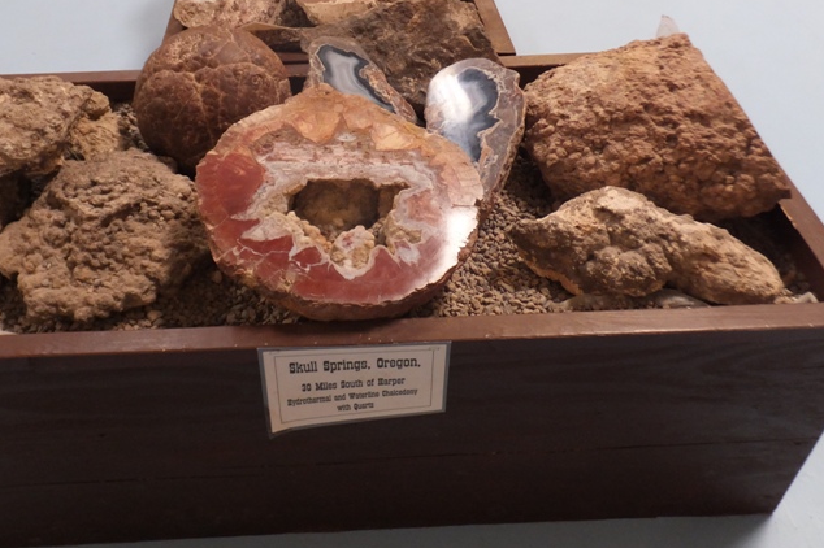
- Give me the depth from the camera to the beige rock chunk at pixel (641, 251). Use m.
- About 0.905 metres.
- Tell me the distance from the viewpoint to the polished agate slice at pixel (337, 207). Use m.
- About 0.904 metres.
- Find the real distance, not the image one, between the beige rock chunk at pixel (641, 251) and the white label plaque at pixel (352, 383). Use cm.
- About 23.6 centimetres.
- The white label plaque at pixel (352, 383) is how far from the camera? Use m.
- About 0.846 metres.
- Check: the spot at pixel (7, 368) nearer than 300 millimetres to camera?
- No.
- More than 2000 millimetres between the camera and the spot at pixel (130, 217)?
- No.
